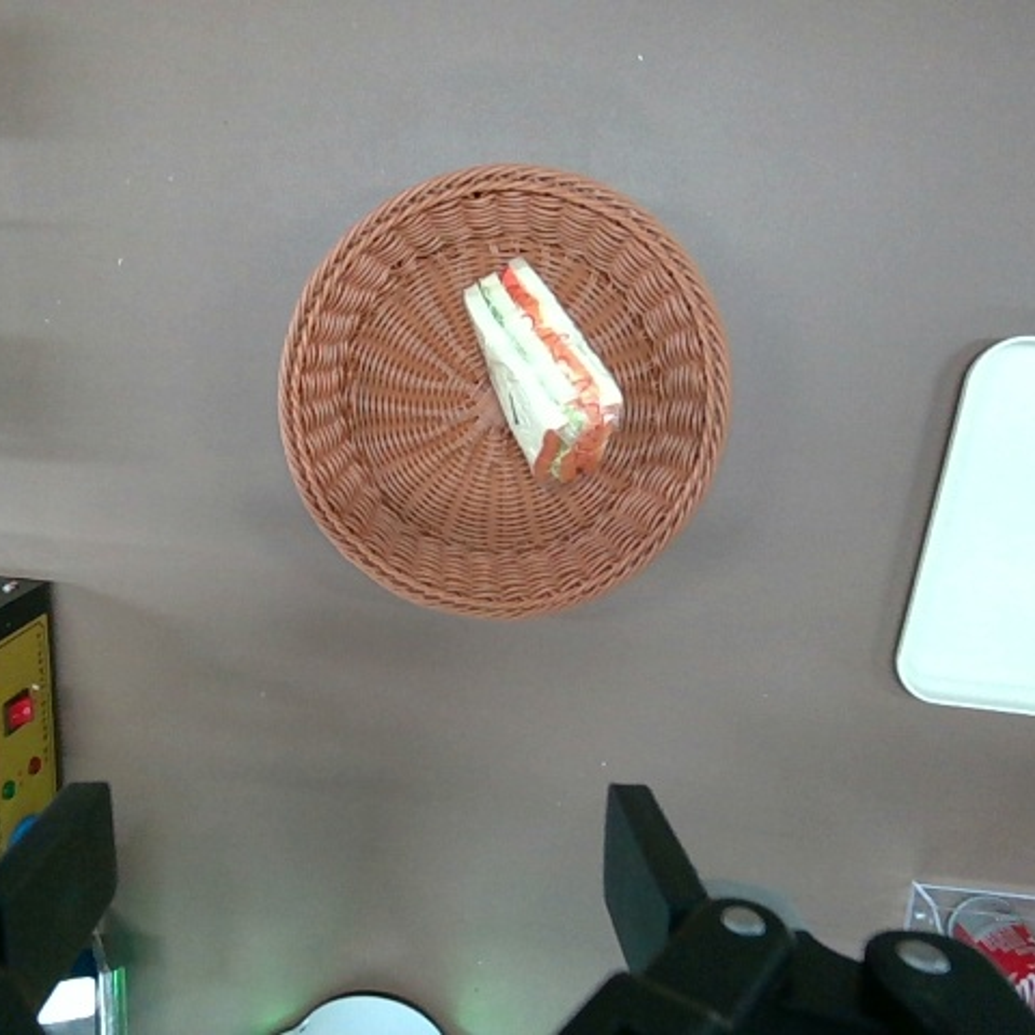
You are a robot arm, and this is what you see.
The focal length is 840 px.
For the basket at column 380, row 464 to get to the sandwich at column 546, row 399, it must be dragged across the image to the right.
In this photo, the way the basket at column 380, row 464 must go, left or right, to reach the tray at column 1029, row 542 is right.
